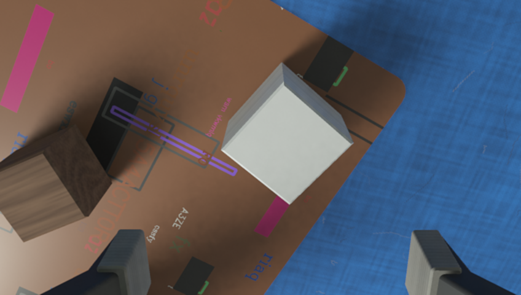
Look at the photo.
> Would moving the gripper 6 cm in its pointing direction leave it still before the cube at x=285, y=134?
yep
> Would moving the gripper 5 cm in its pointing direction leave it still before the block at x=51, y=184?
yep
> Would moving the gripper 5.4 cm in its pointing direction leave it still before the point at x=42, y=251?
yep
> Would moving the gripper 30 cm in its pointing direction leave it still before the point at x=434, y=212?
nope
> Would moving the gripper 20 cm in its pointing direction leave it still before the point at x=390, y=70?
nope
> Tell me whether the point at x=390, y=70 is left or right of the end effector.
Right!
